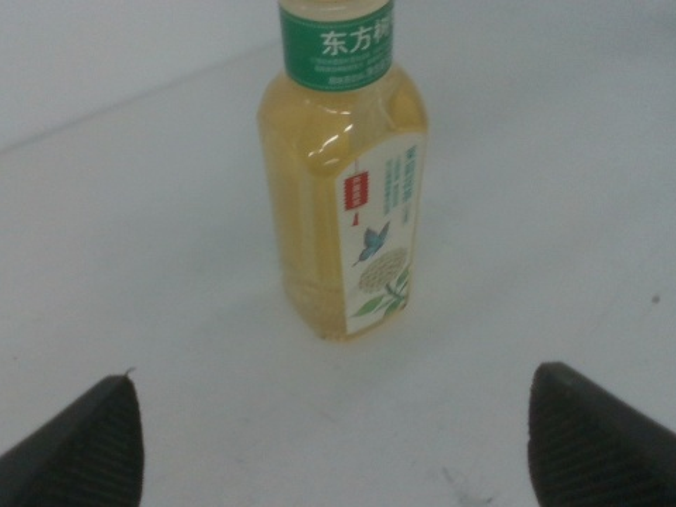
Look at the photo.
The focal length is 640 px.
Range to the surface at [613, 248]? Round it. roughly 37 cm
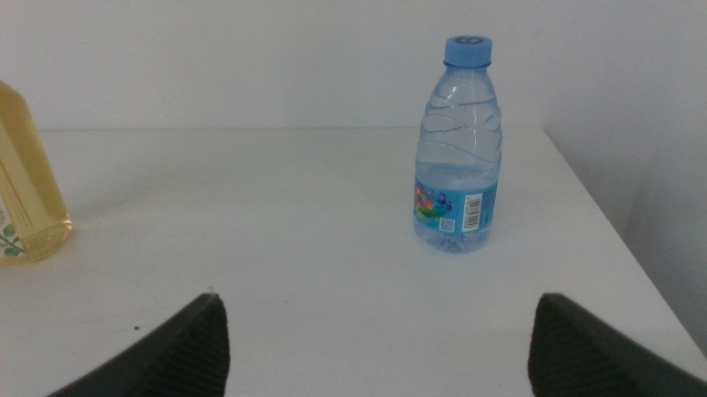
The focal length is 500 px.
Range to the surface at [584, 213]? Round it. roughly 46 cm
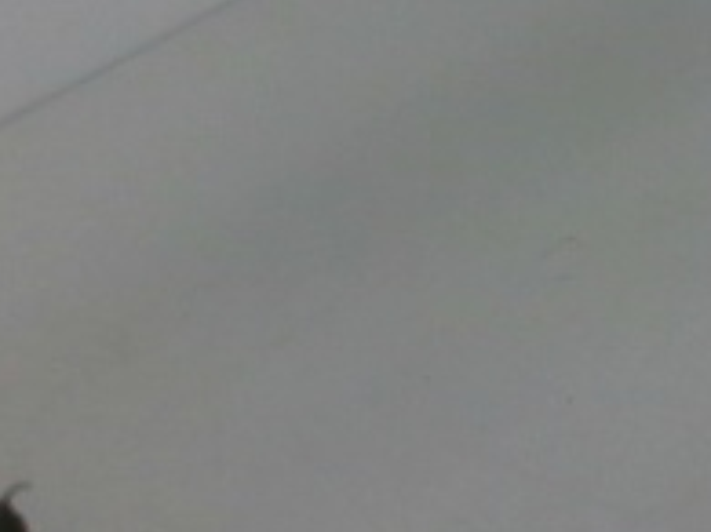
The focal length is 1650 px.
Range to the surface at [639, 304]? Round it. roughly 57 cm
